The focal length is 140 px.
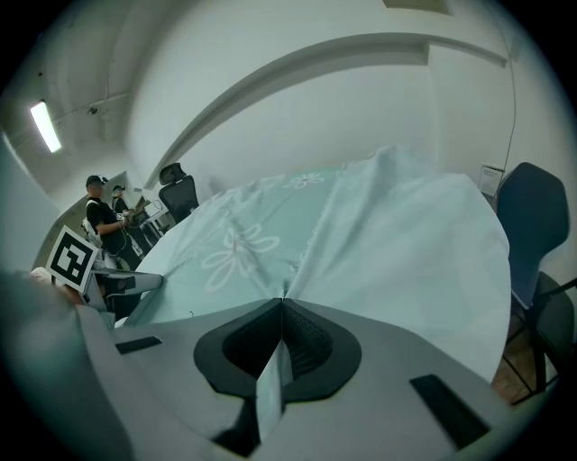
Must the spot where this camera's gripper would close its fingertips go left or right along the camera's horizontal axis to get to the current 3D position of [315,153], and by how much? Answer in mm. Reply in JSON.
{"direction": "right", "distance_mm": 227}

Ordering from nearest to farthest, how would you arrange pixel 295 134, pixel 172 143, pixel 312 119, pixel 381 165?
pixel 381 165 → pixel 312 119 → pixel 295 134 → pixel 172 143

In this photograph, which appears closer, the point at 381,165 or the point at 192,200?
the point at 381,165

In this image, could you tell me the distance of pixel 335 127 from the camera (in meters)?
0.789

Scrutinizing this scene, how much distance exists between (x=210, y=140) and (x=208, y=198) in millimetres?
823

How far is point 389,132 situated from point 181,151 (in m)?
2.283

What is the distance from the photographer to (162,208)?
93.81 inches

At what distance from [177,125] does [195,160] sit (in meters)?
0.491

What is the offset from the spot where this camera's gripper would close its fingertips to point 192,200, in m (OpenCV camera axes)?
(-1.148, -0.422, 1.334)

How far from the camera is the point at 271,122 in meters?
0.912

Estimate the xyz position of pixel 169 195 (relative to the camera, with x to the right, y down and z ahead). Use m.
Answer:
(-1.238, -0.368, 1.150)

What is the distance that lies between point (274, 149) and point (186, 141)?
1.264m

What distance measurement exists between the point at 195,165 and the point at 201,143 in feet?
1.145

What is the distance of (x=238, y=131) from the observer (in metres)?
1.041

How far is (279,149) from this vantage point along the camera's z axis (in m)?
1.035

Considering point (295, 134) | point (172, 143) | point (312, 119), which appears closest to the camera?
point (312, 119)

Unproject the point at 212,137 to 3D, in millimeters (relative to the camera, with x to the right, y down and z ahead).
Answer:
(-790, -984, 1159)

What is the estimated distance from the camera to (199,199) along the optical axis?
6.151 ft

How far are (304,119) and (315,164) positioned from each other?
35.2 centimetres

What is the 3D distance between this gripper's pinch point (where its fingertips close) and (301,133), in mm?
1126

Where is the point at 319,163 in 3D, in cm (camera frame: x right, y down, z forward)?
(25.3, -53.2, 99.5)

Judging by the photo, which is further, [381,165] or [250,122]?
[250,122]

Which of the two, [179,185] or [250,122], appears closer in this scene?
[250,122]

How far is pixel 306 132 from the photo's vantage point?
88.6 centimetres

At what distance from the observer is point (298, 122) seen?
2.805ft

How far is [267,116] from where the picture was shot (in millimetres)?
893
